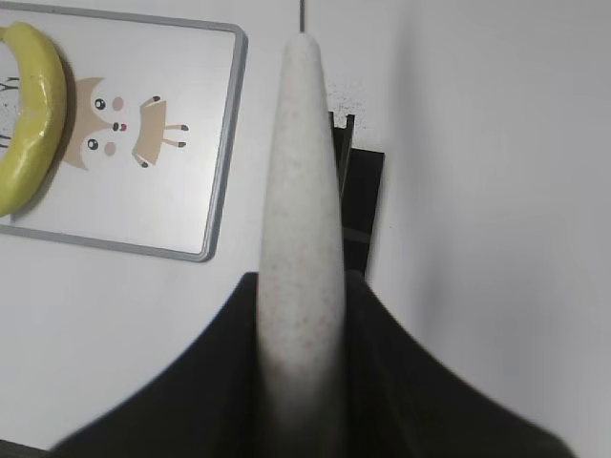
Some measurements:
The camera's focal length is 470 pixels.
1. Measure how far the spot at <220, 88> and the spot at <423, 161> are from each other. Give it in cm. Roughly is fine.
20
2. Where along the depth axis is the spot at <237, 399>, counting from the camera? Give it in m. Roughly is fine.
0.07
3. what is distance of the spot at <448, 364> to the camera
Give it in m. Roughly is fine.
0.41
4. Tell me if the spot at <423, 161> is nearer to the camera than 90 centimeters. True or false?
true
